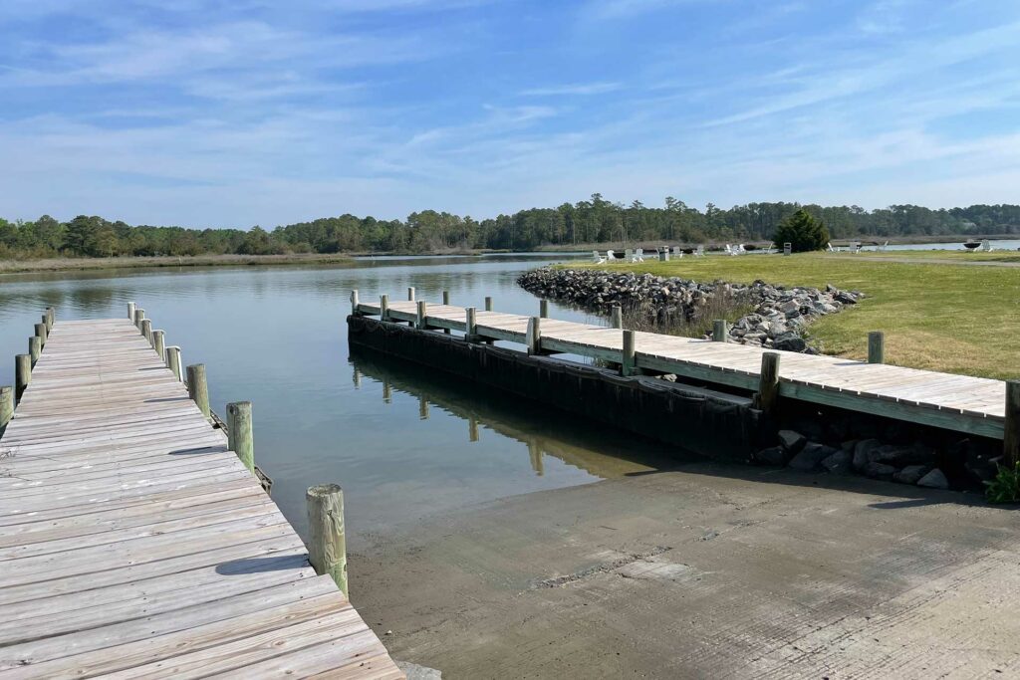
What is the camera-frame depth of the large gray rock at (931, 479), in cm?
893.8
